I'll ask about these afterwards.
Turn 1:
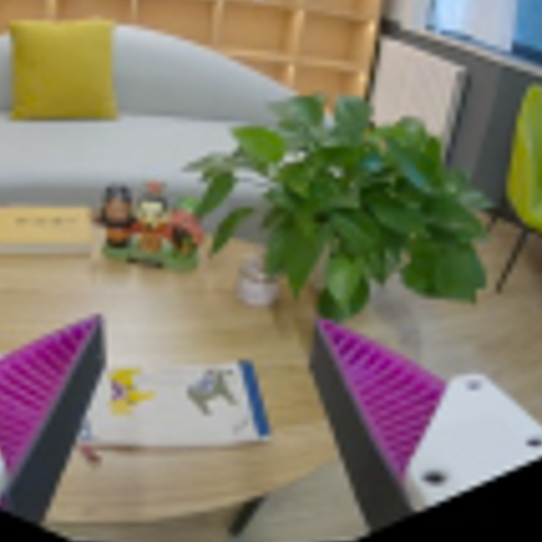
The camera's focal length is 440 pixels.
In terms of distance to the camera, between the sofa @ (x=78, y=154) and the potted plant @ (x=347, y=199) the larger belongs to the sofa.
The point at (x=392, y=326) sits 77 cm from the camera.
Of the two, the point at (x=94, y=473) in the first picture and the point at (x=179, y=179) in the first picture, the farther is the point at (x=179, y=179) in the first picture.
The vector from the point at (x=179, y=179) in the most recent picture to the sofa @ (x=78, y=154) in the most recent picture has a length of 33 cm.
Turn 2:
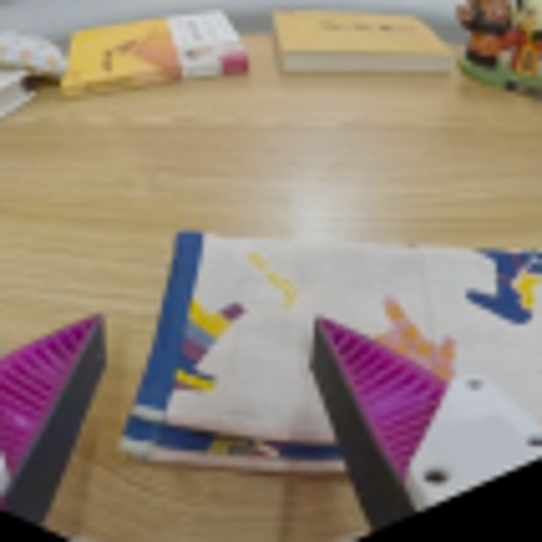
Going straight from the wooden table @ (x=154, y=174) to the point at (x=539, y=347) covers 31 cm.
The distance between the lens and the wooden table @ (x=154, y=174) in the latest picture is 33 cm.
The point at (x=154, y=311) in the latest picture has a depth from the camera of 26 cm.
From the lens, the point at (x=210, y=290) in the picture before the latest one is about 76 cm away.
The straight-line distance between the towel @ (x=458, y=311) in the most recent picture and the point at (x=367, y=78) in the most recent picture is 30 cm.
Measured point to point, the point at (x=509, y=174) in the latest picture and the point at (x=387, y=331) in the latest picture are 20 cm apart.
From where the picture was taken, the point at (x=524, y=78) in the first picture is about 196 cm away.
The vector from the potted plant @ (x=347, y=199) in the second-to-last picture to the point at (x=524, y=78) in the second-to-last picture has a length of 209 cm.
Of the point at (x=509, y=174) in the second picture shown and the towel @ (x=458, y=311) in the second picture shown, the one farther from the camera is the point at (x=509, y=174) in the second picture shown.
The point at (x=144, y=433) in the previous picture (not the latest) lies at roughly 51 cm from the camera.
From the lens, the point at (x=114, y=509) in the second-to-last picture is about 42 cm away.
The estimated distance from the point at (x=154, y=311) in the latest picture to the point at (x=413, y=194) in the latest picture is 21 cm.
